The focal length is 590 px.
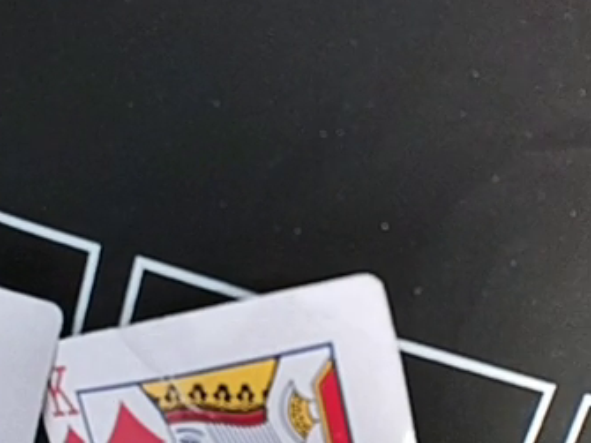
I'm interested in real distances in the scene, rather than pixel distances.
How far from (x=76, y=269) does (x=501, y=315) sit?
67 mm

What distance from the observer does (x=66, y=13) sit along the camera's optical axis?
0.091m

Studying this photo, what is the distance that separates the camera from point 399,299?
8.8 centimetres

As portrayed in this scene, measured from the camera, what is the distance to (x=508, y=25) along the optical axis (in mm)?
88

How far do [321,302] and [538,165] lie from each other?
0.040 metres

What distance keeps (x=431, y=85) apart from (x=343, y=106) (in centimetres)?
1.4

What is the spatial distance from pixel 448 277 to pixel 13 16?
0.277 ft

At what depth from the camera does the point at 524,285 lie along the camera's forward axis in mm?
87

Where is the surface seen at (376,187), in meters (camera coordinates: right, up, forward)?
(0.012, 0.005, 0.088)

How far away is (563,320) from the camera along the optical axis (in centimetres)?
8.7

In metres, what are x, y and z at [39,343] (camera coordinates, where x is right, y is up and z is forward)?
(-0.041, -0.019, 0.089)

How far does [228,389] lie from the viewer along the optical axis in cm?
8.7

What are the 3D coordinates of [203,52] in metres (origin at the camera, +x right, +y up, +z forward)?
(-0.014, 0.027, 0.090)

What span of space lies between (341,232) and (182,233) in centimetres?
2.4

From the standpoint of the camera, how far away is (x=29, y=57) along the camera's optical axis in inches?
3.59

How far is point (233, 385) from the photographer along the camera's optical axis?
0.287ft

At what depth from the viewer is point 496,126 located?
0.088 meters
